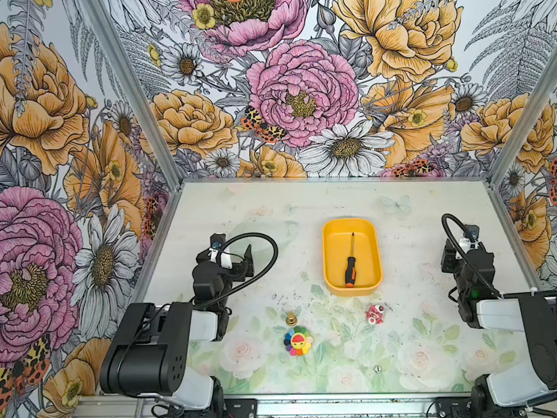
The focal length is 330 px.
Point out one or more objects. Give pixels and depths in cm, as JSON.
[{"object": "black orange handle screwdriver", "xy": [351, 276], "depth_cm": 95.1}, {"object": "yellow plastic bin", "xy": [343, 237], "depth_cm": 108.2}, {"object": "pink red small toy", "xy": [374, 314], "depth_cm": 86.4}, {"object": "rainbow flower toy", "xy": [298, 340], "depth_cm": 85.1}]
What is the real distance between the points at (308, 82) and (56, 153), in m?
0.646
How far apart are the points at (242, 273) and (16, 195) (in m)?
0.469
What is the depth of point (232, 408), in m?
0.761
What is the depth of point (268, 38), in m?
0.894
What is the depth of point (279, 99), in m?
1.033
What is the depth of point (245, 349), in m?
0.851
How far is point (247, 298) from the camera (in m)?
0.946
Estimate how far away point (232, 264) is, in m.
0.828
